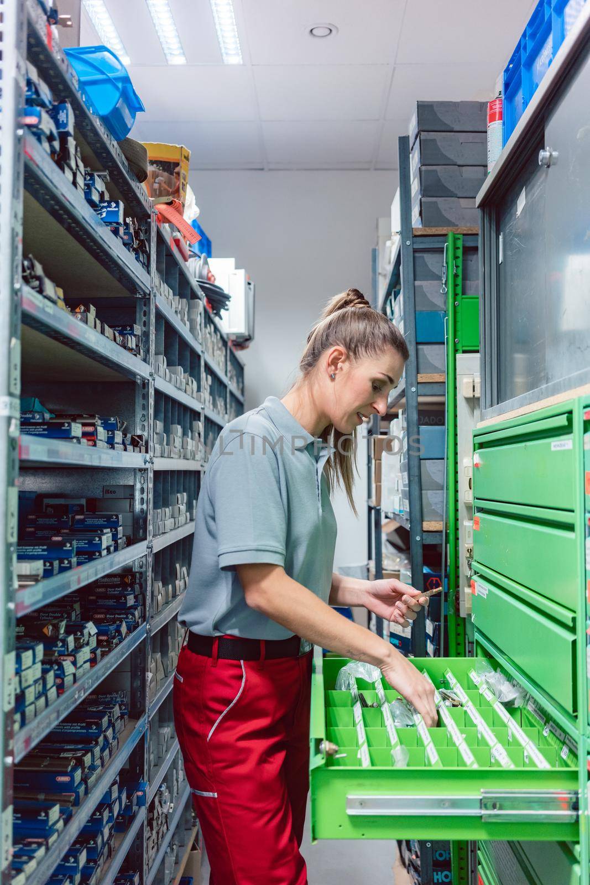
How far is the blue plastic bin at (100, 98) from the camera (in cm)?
162.4
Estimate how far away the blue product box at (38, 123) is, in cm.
109.5
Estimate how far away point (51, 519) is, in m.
1.70
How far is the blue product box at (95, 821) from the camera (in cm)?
167.2
